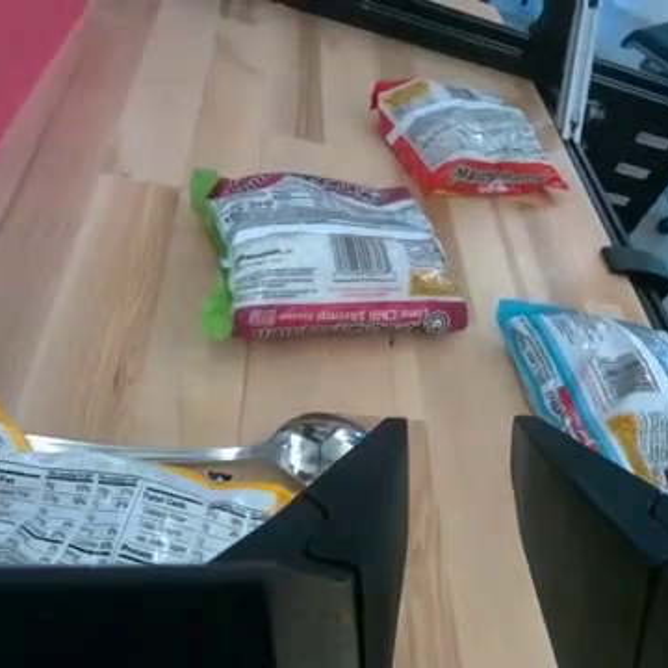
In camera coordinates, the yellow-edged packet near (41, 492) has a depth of 19 centimeters.
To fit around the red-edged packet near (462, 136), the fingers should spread 12 centimeters.
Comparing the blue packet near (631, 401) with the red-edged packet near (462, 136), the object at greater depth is the red-edged packet.
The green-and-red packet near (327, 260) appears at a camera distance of 29 centimeters.
